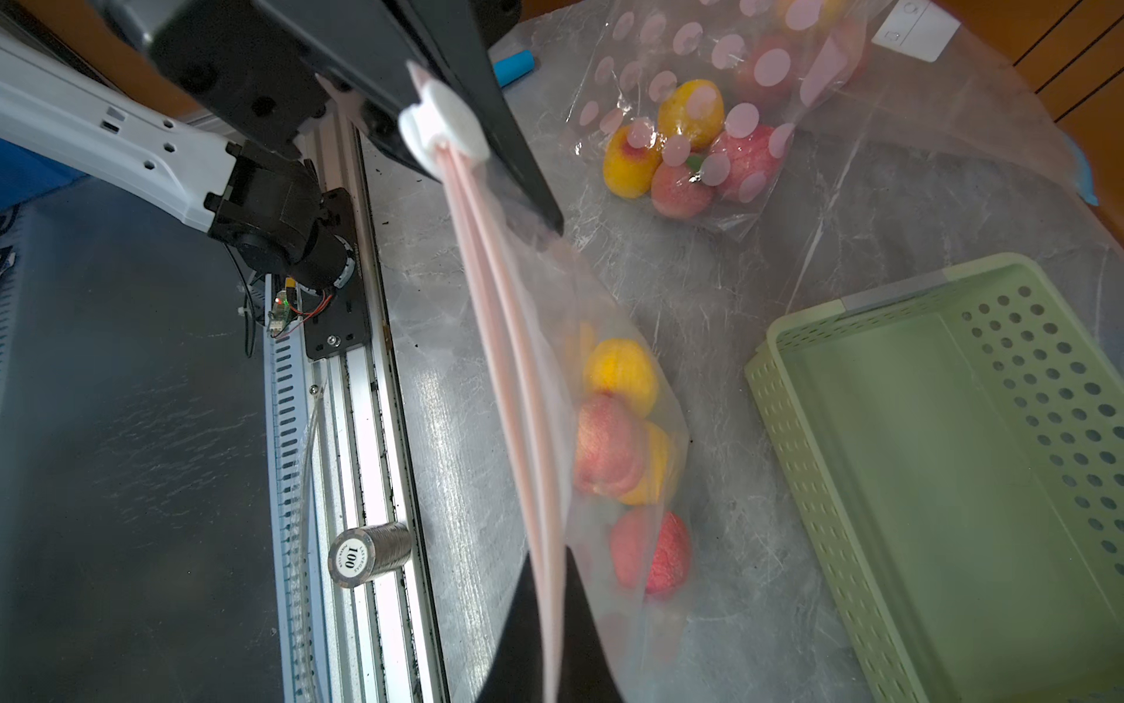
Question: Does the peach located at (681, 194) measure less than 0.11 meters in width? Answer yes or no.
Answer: yes

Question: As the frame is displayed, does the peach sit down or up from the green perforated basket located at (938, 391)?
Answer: up

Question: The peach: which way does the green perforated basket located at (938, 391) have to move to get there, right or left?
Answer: left

